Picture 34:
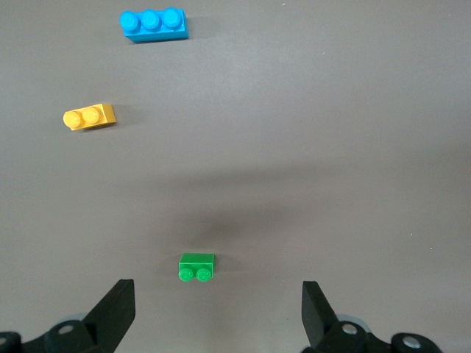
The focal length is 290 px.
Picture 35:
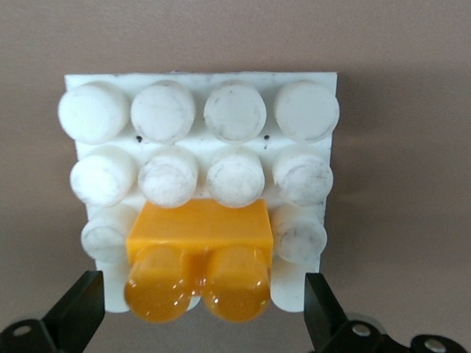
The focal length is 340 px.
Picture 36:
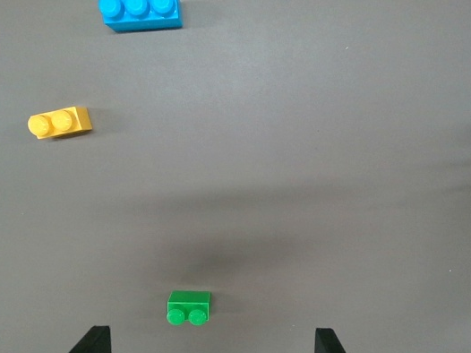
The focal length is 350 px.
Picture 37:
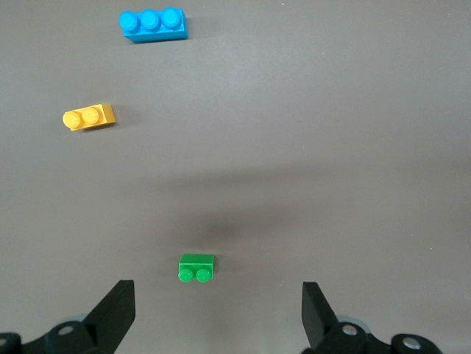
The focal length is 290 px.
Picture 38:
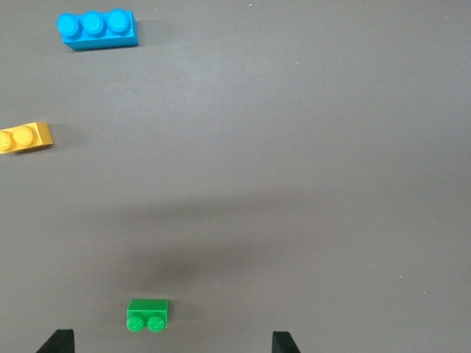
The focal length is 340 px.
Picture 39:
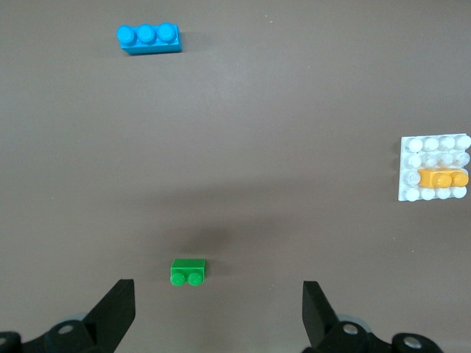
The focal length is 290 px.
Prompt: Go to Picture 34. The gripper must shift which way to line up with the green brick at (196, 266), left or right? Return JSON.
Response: {"answer": "left"}

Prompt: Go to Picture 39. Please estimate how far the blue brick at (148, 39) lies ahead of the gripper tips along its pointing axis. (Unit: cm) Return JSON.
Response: {"answer_cm": 31}

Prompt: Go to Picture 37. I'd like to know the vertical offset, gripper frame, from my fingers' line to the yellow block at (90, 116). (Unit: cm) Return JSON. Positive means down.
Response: {"down_cm": -14}

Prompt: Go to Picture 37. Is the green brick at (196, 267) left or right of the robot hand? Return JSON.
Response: {"answer": "left"}

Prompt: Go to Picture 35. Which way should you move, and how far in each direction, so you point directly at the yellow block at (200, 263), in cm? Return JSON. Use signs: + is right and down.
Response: {"right_cm": 0, "down_cm": -2}

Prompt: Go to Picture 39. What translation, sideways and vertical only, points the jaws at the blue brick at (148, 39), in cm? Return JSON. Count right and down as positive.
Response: {"right_cm": -13, "down_cm": -26}

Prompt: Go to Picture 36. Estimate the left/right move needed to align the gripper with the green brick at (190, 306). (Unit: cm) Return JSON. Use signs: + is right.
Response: {"right_cm": -6}

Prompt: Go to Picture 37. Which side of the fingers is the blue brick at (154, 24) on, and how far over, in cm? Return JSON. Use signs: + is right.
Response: {"right_cm": -11}

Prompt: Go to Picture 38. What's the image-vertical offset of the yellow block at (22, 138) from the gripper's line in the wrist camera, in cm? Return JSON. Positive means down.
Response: {"down_cm": -14}

